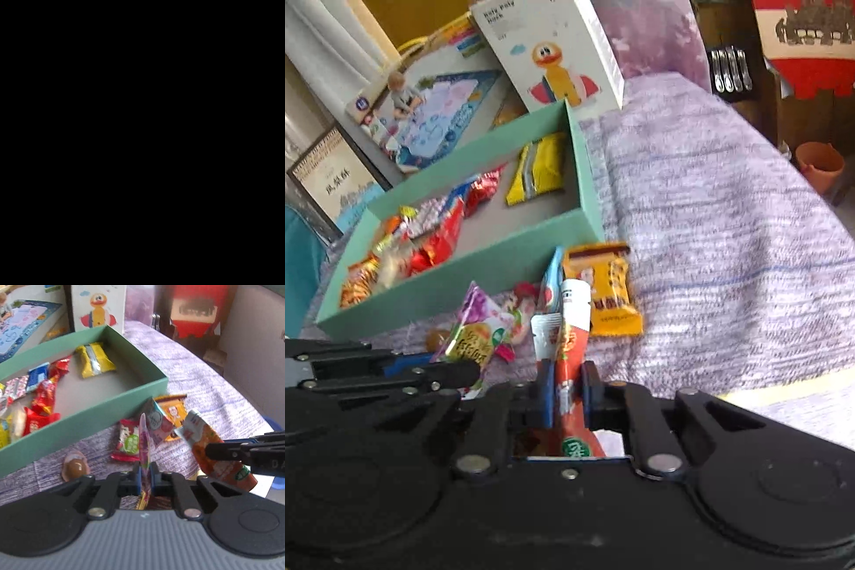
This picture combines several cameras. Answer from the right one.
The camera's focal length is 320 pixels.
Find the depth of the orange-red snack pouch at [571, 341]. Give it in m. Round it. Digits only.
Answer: 0.14
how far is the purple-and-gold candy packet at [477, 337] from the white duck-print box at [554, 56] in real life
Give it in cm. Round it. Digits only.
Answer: 39
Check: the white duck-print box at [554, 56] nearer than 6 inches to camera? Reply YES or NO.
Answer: NO
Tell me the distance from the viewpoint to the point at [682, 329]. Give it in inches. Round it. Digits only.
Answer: 8
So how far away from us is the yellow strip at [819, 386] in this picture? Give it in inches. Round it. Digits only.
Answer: 6
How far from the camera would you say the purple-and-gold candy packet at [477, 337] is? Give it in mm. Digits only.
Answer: 213
